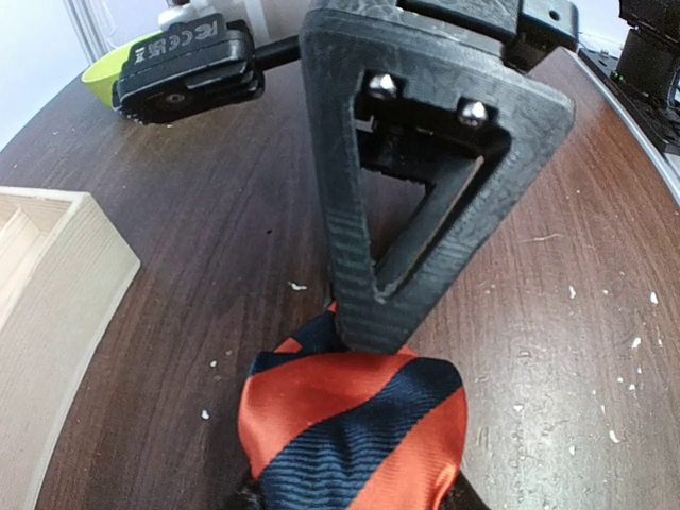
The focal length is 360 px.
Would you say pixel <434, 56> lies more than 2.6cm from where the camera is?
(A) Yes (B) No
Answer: (A)
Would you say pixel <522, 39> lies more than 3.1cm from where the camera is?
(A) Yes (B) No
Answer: (A)
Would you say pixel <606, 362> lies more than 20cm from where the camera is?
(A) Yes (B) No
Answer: (B)
